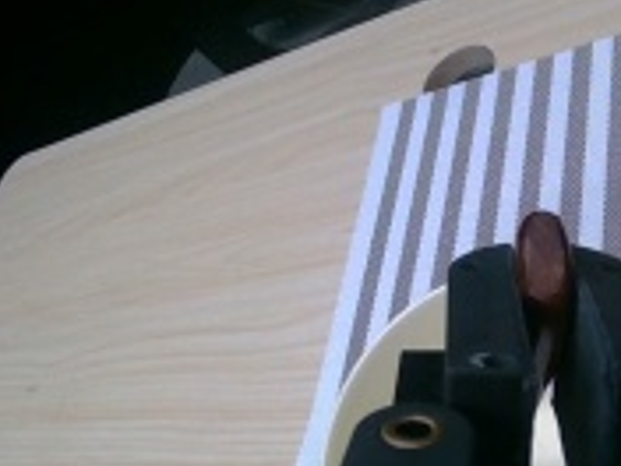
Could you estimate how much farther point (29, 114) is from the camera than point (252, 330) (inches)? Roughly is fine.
Just about 44 in.
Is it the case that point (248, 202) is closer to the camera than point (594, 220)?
no
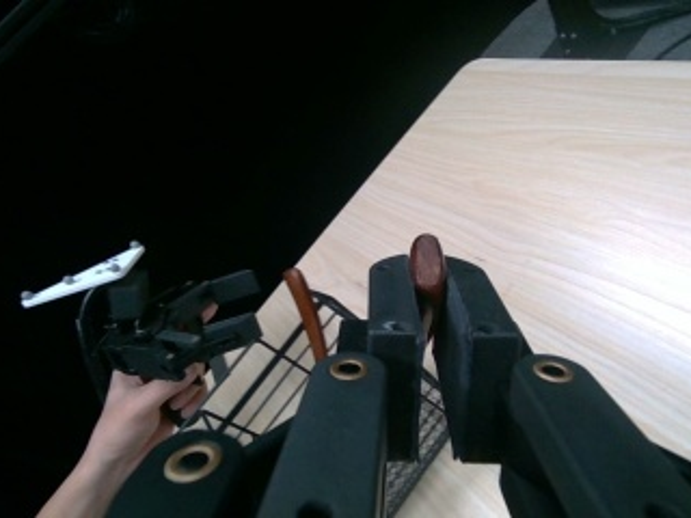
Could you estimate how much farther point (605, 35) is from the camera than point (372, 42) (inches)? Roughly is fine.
Just about 10 in.
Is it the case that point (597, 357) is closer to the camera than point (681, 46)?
yes
